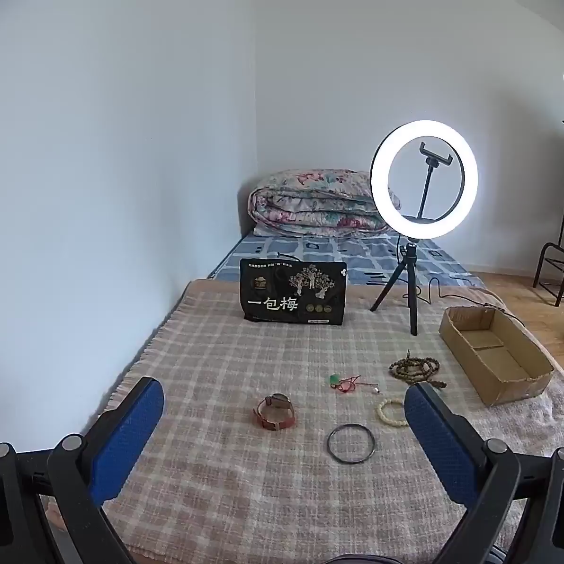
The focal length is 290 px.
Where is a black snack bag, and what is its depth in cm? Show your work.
Position in the image: (293, 299)
Edge pixels: (239, 288), (345, 294)
Span in pixels = √((345 - 239)² + (294 - 288)²) = 106 px
Physical span ≈ 23.7 cm
Distance = focal length × physical span / span in pixels = 290 × 23.7 / 106 = 64.8 cm
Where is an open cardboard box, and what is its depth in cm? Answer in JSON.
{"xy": [496, 355], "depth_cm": 50.1}
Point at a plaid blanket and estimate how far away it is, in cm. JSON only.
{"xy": [233, 360], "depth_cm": 54.6}
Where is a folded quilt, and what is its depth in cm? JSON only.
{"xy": [313, 204], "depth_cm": 135.0}
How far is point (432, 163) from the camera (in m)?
0.484
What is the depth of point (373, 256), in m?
1.156
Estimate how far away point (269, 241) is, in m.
1.347
